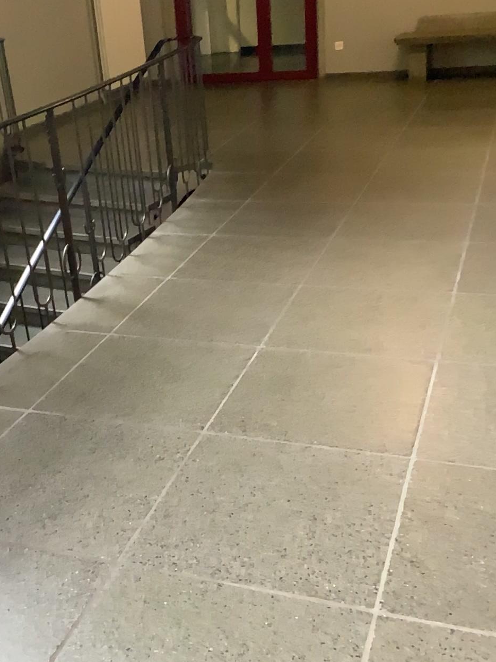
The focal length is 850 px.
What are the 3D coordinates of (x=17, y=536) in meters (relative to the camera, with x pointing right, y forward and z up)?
(-0.66, 2.38, -0.58)

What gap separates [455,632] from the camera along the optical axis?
197cm

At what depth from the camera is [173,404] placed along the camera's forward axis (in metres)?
3.03

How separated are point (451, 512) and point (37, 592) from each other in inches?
44.8

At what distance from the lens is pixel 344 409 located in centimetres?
294

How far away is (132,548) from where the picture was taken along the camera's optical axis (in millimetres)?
2319

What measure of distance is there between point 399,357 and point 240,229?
178cm

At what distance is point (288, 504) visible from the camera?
97.1 inches

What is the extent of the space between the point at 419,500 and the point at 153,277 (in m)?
2.13

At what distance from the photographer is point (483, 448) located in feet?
8.72

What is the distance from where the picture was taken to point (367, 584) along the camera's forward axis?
7.01 ft

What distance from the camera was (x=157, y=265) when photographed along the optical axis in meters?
4.35

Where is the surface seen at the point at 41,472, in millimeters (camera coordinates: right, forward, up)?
(-660, 2676, -453)

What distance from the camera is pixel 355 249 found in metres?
4.40

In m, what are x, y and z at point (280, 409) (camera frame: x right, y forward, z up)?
(0.11, 2.96, -0.27)
